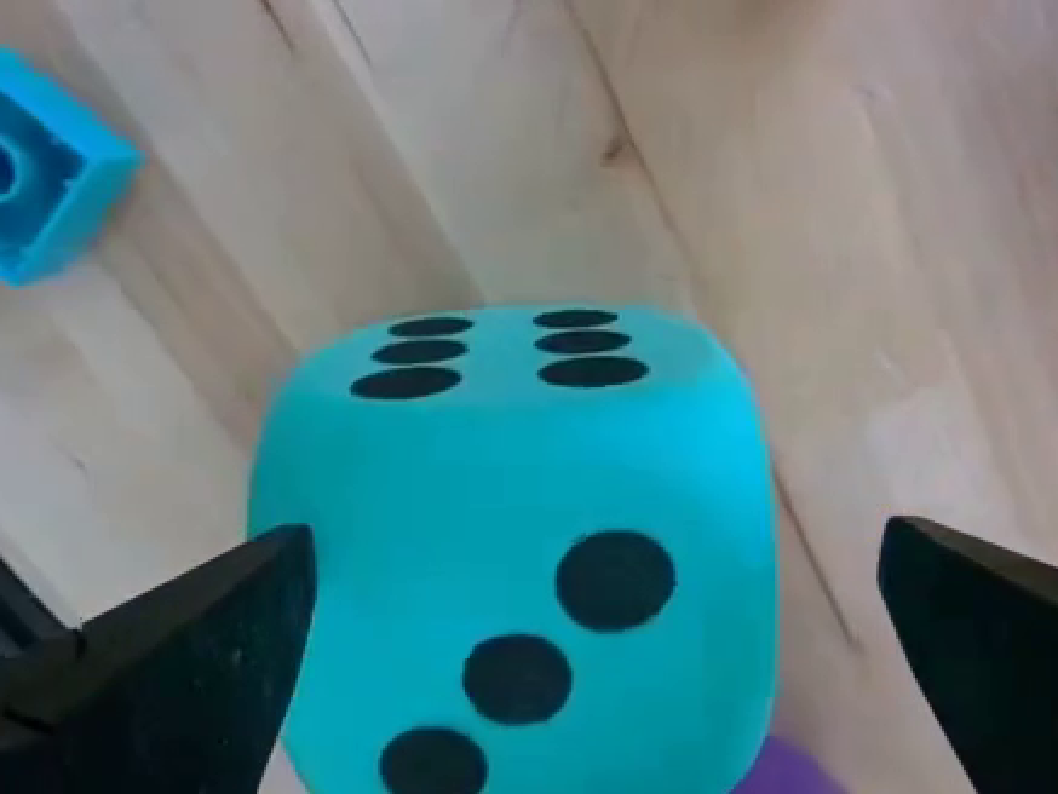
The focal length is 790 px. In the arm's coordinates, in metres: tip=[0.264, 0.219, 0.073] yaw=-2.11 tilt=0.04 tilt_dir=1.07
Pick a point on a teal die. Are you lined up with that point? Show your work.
Teal die: at (509, 577)
Going straight down, the gripper lands at: (618, 563)
Gap right in the picture: about -0.015 m
Gap up in the picture: about -0.002 m
Picture right, in the arm's axes = (cos(yaw), sin(yaw)) = (cos(-2.11), sin(-2.11)) = (-0.513, -0.858)
Picture up, in the arm's axes = (-sin(yaw), cos(yaw)) = (0.858, -0.513)
Move = gap right * picture right + gap up * picture up = -0.015 * (-0.513, -0.858) + (-0.002) * (0.858, -0.513) = (0.006, 0.014) m
New position = tip + move = (0.264, 0.219) + (0.006, 0.014) = (0.270, 0.233) m
Length of the move = sqrt(0.006^2 + 0.014^2) = 0.015 m
Lined up (within 0.02 m)? 0.015 < 0.02, so yes
